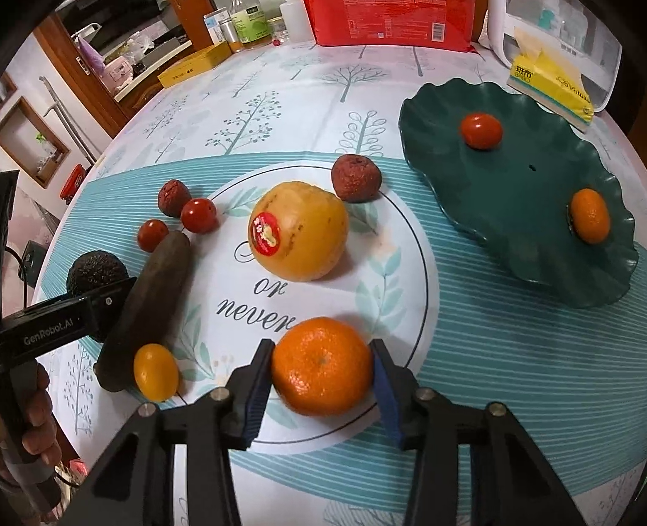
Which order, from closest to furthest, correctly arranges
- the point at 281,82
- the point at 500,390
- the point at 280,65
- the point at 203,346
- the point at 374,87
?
the point at 500,390, the point at 203,346, the point at 374,87, the point at 281,82, the point at 280,65

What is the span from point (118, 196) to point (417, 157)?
1.128 feet

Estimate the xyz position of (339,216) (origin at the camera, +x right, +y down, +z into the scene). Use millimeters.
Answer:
(7, -21, 112)

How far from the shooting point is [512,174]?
0.478 feet

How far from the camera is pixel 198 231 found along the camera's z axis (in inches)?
6.64

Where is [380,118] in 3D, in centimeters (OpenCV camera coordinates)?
(5.2, -13.3, 20.1)

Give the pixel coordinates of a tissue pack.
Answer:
[548, 90]

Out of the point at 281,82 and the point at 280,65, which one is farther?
the point at 280,65

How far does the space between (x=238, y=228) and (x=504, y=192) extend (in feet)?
0.631

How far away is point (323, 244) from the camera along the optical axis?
4.29 inches

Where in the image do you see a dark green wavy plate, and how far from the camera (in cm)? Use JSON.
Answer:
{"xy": [523, 209], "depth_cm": 13.3}

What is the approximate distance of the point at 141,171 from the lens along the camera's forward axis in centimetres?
25.4

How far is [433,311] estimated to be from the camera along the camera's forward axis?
12.5cm

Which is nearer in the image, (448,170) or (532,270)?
(532,270)

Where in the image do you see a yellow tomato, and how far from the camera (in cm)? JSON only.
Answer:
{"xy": [156, 371], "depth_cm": 11.1}

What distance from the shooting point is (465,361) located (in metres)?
0.110

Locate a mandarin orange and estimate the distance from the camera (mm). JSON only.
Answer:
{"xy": [322, 365], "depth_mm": 93}

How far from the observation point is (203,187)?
20.2 centimetres

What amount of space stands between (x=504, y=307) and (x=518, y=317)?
0.011 m

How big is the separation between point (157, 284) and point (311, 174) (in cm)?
13.3

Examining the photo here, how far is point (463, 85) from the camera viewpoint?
178 mm

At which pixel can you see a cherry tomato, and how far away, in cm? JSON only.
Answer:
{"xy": [481, 130], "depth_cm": 14.4}

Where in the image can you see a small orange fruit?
(589, 215)
